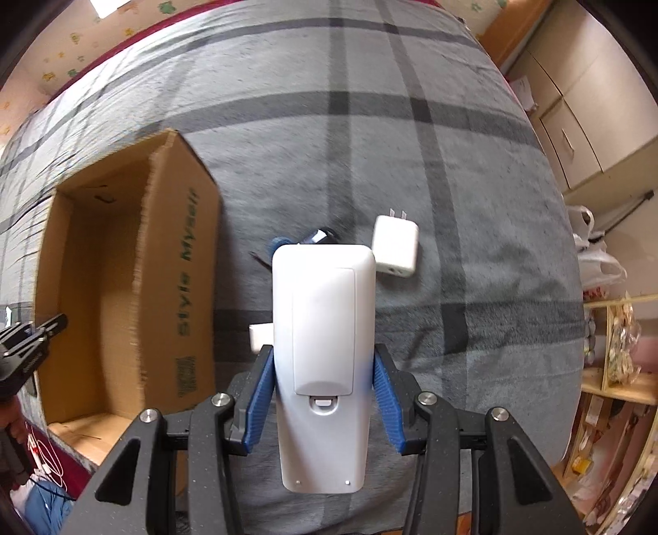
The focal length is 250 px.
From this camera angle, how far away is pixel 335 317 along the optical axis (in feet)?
0.327

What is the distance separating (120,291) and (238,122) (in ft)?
0.881

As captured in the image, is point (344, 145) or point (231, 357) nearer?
point (231, 357)

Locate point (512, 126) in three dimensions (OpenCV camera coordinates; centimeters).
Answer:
(30.4, -25.7, 26.1)

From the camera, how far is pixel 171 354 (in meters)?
0.158

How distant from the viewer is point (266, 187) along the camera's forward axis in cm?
25.9

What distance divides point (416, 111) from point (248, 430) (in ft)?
1.254

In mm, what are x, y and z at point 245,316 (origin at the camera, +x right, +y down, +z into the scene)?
(-78, 31, 241)

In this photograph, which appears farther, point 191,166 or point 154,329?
point 191,166

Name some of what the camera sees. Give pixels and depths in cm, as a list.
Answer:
- white plug charger [396, 246]: 22.8 cm
- white remote control [324, 354]: 9.9 cm
- white block [260, 336]: 21.9 cm
- grey plaid bedcover [411, 165]: 25.9 cm

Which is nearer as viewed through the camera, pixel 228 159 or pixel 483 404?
pixel 483 404

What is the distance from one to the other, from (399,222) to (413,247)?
0.028 m

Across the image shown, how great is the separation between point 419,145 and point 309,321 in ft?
0.913

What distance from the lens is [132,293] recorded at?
0.795 ft

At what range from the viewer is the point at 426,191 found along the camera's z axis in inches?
10.00

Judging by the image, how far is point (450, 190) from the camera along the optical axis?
9.97 inches

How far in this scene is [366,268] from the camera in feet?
0.338

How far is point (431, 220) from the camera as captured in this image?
9.79 inches
